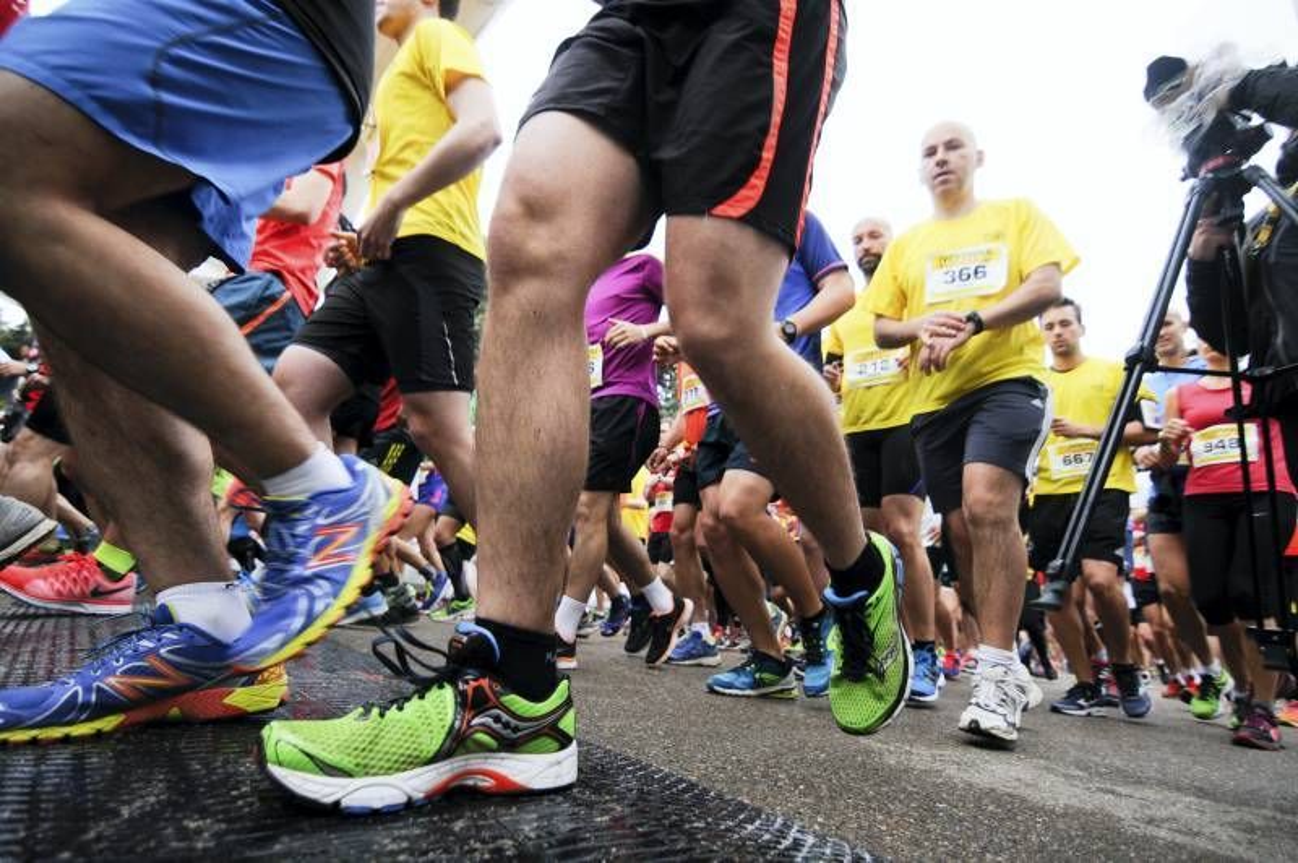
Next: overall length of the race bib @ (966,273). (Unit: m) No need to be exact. 0.20
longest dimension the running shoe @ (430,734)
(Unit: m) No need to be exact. 0.28
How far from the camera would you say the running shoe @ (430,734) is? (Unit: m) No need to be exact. 0.97
